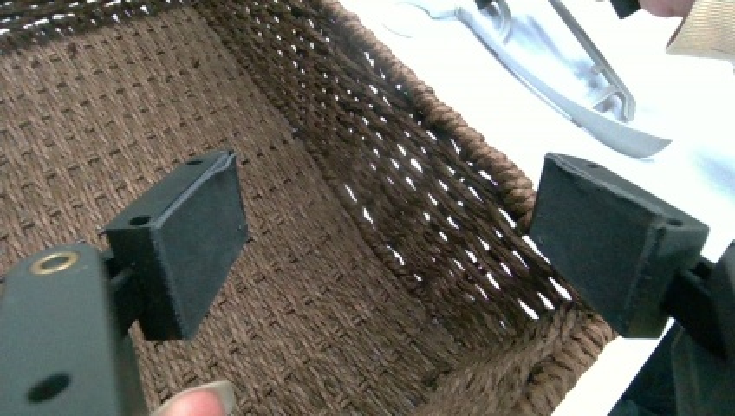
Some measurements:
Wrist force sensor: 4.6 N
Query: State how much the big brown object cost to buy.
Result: I can't tell its price from the photo.
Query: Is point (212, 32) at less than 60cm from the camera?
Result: Yes
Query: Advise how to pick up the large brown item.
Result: Grip it by its braided rim.
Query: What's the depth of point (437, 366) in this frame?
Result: Around 20.4cm
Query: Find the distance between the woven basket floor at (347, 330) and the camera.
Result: Around 20.7cm
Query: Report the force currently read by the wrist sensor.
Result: The wrist force sensor reads 4.6 N.
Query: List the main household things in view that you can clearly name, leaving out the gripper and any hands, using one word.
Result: Basket
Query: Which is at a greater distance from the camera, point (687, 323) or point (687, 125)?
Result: Point (687, 125)
